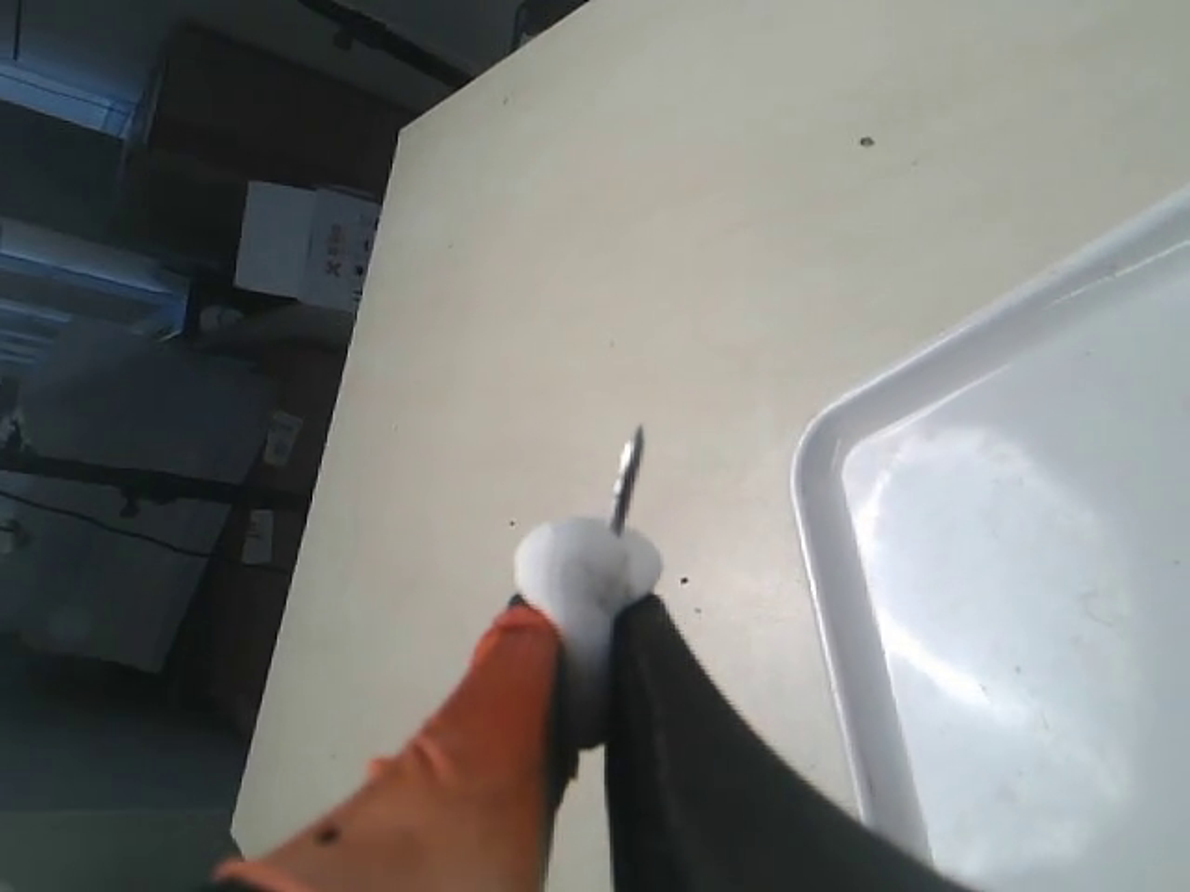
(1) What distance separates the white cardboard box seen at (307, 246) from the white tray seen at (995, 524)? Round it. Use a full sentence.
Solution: distance from the white cardboard box seen at (307, 246) to the white tray seen at (995, 524) is roughly 151 cm
